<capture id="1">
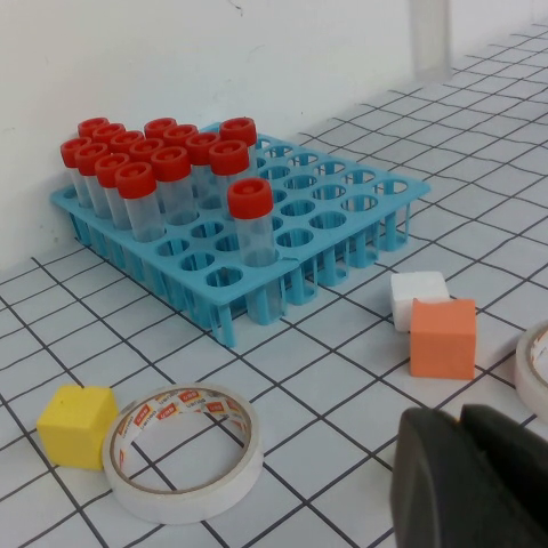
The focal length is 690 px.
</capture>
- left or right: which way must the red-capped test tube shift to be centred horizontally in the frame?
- Right
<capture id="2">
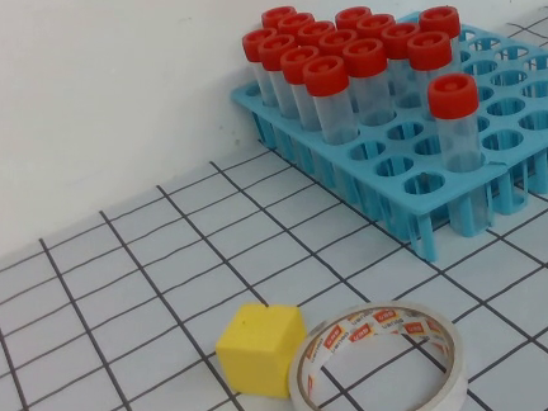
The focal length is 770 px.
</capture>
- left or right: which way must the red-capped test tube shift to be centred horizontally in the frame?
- Left
